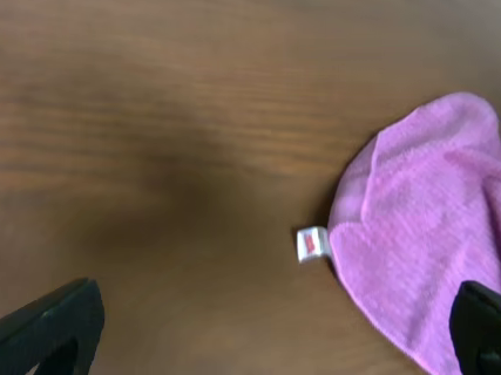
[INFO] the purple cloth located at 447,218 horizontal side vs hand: right
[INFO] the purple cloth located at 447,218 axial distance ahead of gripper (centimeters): 22.4
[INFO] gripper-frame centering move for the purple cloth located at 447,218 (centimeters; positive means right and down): (16.1, 12.8)
